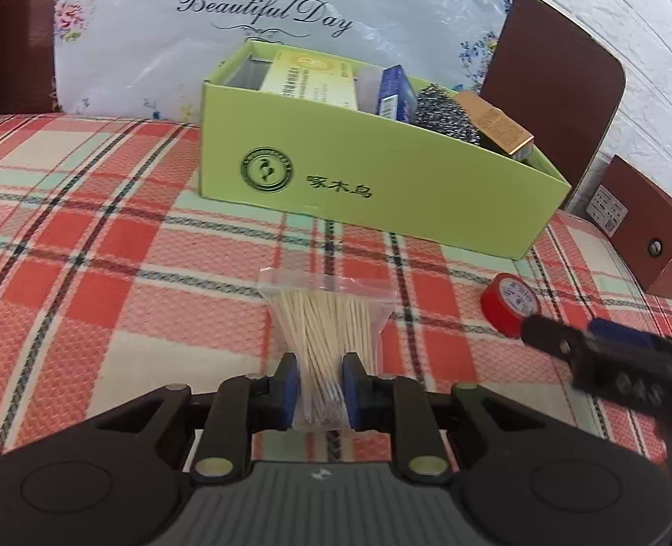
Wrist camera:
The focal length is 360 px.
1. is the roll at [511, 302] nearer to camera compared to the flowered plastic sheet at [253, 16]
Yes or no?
Yes
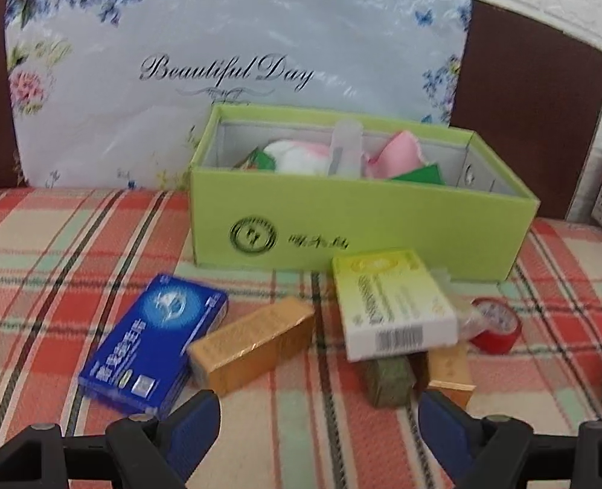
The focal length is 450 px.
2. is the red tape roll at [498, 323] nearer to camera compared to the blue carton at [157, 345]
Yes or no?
No
